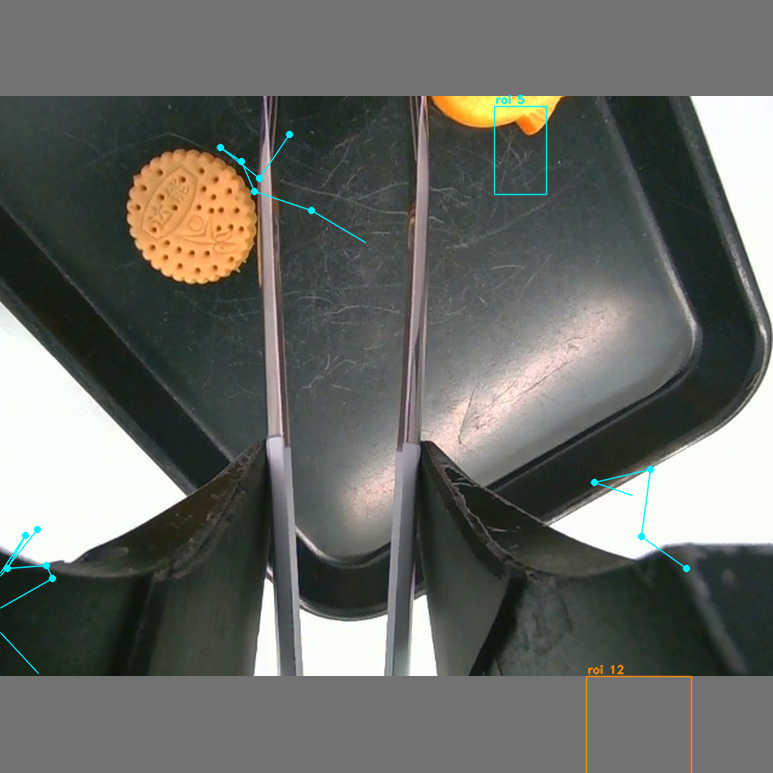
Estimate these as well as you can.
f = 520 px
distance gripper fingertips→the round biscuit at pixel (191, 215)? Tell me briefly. Roughly 11.0 centimeters.
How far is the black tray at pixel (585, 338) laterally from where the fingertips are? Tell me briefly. Maybe 10.7 centimeters to the right.
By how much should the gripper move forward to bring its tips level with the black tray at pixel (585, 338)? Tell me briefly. 8.3 centimeters.
